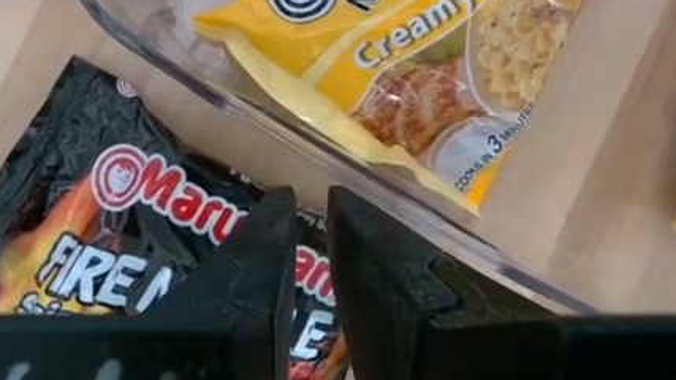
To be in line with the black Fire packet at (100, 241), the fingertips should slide 67 millimetres to the left.
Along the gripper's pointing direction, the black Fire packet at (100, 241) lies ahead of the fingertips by 53 millimetres.
